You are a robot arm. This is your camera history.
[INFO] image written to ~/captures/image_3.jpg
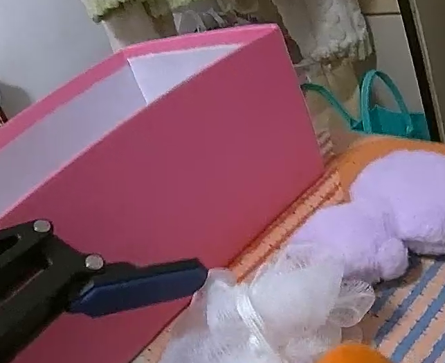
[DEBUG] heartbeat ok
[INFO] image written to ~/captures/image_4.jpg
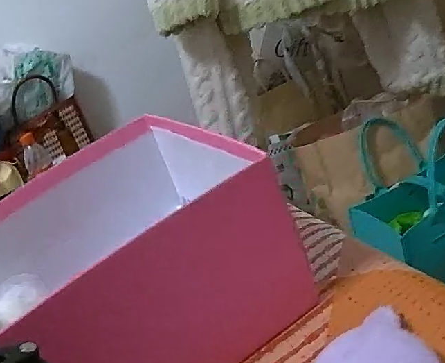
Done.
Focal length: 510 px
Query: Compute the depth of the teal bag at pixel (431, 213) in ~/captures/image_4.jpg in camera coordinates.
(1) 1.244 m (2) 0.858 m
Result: 2
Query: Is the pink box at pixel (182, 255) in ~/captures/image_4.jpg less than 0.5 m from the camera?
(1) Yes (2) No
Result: 1
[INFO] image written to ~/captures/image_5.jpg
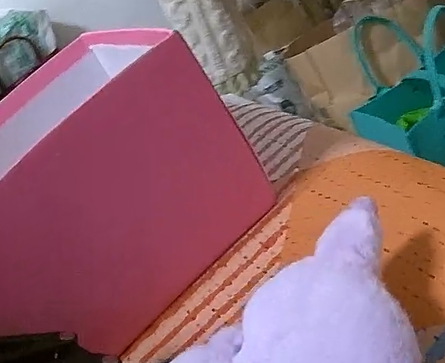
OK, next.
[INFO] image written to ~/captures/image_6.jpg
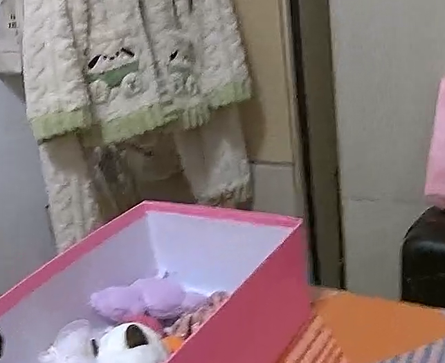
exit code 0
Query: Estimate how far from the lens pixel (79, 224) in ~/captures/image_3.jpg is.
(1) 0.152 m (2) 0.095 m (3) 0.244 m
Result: 3
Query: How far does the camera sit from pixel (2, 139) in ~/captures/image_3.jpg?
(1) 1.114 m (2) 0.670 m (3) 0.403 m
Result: 3
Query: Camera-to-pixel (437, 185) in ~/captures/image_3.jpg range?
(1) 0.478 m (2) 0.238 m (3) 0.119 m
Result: 2
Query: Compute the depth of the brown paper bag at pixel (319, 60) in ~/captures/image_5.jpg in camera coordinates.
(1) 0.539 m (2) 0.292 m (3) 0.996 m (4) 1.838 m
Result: 3
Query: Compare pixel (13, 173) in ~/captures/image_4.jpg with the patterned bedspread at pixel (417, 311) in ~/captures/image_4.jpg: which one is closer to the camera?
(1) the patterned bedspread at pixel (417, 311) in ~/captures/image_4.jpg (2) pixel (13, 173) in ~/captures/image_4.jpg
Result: 1
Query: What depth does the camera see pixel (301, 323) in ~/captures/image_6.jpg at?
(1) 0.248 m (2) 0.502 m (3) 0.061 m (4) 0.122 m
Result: 2
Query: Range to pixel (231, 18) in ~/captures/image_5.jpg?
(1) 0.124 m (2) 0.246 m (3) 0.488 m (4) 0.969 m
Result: 4
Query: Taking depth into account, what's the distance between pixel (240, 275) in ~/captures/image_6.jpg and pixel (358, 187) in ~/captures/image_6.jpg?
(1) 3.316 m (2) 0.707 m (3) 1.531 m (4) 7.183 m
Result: 2
